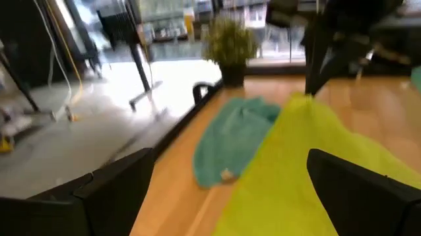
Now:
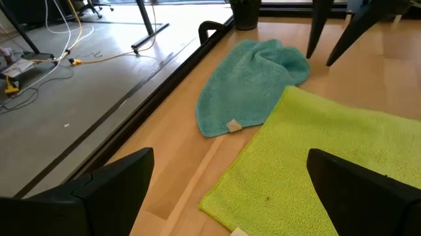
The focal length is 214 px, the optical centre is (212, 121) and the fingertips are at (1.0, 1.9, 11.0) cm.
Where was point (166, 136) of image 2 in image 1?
[165, 189]
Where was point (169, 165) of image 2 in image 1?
[168, 216]
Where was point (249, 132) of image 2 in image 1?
[239, 179]
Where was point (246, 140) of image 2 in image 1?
[238, 187]
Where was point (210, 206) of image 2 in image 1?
out of view
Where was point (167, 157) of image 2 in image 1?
[166, 210]
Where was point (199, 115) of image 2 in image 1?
[195, 167]
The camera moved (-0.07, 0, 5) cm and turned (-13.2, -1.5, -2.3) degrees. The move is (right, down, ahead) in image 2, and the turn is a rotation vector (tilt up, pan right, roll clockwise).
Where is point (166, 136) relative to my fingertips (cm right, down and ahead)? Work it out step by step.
Match in image 1: (165, 189)
Lens distortion: small
With the camera's turn undone = (165, 189) rotated by (13.2, 1.5, 2.3) degrees = (171, 136)
Parallax in x = 171 - 166 = 5 px, too small to triangulate
Depth by eye ~ 35.8 cm
Right of the camera = (x - centre x) * depth / focal length = (166 - 212) * 35.8 / 214 = -7.7 cm
Down from the camera = (y - centre y) * depth / focal length = (136 - 121) * 35.8 / 214 = 2.5 cm
Offset = (right, down, depth) - fingertips = (-7.7, 2.5, 35.8) - (1.0, 1.9, 11.0) = (-8.7, 0.6, 24.8) cm
Is that point where the fingertips would close? no
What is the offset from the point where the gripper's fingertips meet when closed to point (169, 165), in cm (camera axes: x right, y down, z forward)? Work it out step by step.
Match in image 1: (168, 216)
Lens distortion: small
With the camera's turn undone = (168, 216) rotated by (13.2, 1.5, 2.3) degrees = (174, 160)
Parallax in x = 174 - 169 = 5 px, too small to triangulate
Depth by eye ~ 31.5 cm
Right of the camera = (x - centre x) * depth / focal length = (169 - 212) * 31.5 / 214 = -6.3 cm
Down from the camera = (y - centre y) * depth / focal length = (165 - 121) * 31.5 / 214 = 6.5 cm
Offset = (right, down, depth) - fingertips = (-6.3, 6.5, 31.5) - (1.0, 1.9, 11.0) = (-7.3, 4.6, 20.5) cm
Is that point where the fingertips would close? no
